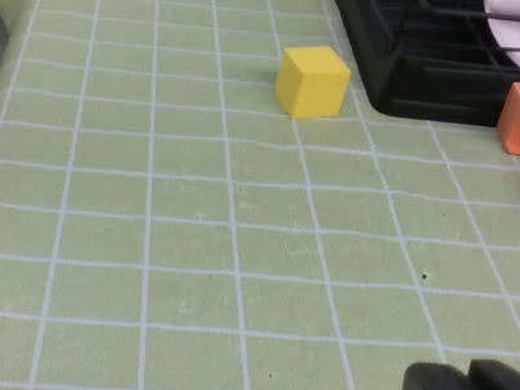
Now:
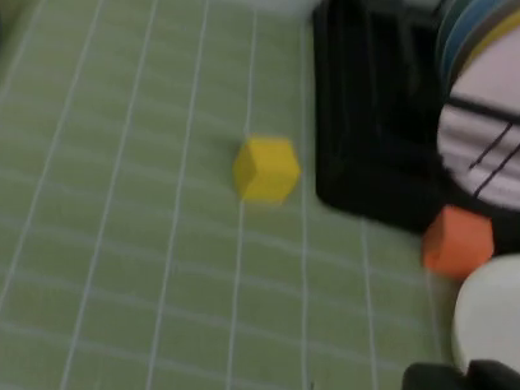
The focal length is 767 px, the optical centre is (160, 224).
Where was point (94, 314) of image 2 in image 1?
[163, 239]
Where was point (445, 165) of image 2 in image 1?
[501, 45]
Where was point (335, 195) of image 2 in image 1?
[391, 99]
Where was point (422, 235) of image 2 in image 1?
[495, 125]
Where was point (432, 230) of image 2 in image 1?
[507, 111]
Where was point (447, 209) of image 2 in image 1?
[518, 86]
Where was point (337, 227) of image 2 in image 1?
[402, 130]
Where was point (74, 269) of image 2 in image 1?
[130, 202]
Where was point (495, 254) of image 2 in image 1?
out of view
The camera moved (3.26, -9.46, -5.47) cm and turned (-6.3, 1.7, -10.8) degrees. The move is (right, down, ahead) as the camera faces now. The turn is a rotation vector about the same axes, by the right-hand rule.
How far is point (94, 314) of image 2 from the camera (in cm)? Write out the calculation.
Match in image 1: (163, 239)
Lens distortion: small
With the camera's turn undone = (163, 239) rotated by (6.3, -1.7, 10.8) degrees = (145, 153)
Parallax in y = 153 − 314 = -161 px
Pixels from centre = 153 − 224 = -71 px
Depth = (focal length × move down − pixels from centre × move ahead) / parallax = (767 × (-9.46) − (-71) × (-5.47)) / (-161) = (-7255.82 − 388.37) / (-161) = -7644.19 / (-161) = 47.5 cm
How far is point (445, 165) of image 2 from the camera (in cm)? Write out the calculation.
Match in image 1: (501, 45)
Lens distortion: small
With the camera's turn undone = (501, 45) rotated by (6.3, -1.7, 10.8) degrees = (519, 24)
Parallax in y = 24 − 165 = -141 px
Pixels from centre = 24 − 224 = -200 px
Depth = (focal length × move down − pixels from centre × move ahead) / parallax = (767 × (-9.46) − (-200) × (-5.47)) / (-141) = (-7255.82 − 1094) / (-141) = -8349.82 / (-141) = 59.2 cm
